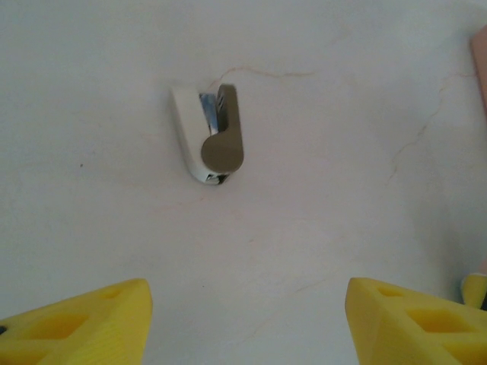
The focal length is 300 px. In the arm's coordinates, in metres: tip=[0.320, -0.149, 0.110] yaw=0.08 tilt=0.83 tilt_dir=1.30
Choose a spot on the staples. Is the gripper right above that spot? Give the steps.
Staples: pixel (209, 137)
Where the gripper would land: (194, 287)
Gap right in the image ~ 0.001 m
Gap up in the image ~ 0.085 m
Image right, in the arm's axes = (cos(yaw), sin(yaw)) = (cos(0.08), sin(0.08)) = (0.997, 0.080)
Image up, in the arm's axes = (-sin(yaw), cos(yaw)) = (-0.080, 0.997)
Move = gap right * image right + gap up * image up = 0.001 * (0.997, 0.080) + 0.085 * (-0.080, 0.997) = (-0.006, 0.085) m
New position = tip + move = (0.320, -0.149) + (-0.006, 0.085) = (0.314, -0.064) m
Distance to move = sqrt((-0.006)**2 + 0.085**2) = 0.085 m
Lined up (within 0.02 m)? 0.085 >= 0.02, so no
